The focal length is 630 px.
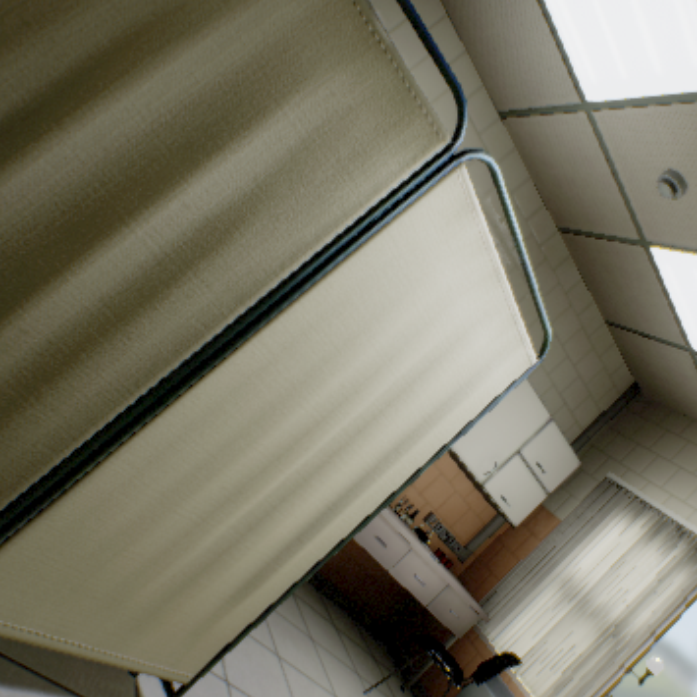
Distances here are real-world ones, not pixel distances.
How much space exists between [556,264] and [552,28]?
198 cm

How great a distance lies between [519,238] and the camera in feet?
5.77

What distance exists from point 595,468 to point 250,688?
3784mm

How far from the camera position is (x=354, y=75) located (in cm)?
143

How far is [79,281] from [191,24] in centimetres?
55

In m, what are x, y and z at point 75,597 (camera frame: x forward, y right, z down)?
(1.62, -0.64, 0.61)

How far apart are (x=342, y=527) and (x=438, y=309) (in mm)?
793

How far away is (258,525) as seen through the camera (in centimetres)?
180

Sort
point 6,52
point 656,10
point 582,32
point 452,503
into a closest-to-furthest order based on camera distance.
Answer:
point 6,52 → point 656,10 → point 582,32 → point 452,503

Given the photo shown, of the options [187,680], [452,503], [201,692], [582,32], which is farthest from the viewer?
[452,503]

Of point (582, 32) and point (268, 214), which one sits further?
point (582, 32)

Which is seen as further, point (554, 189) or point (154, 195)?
point (554, 189)

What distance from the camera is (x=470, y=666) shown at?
4.74m

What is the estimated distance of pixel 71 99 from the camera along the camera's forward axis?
1.30 metres

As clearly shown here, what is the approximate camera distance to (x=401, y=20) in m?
4.11

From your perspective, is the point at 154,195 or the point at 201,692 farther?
the point at 201,692

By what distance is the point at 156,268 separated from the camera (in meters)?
1.40

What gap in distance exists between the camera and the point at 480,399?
6.80ft

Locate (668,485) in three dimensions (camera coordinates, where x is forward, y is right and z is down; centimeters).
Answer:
(477, 263, 113)

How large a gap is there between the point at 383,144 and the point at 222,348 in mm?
590

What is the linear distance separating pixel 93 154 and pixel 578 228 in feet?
13.0

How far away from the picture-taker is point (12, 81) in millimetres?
1283

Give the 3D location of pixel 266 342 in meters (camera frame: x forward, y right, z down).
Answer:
(1.52, -0.18, -0.01)
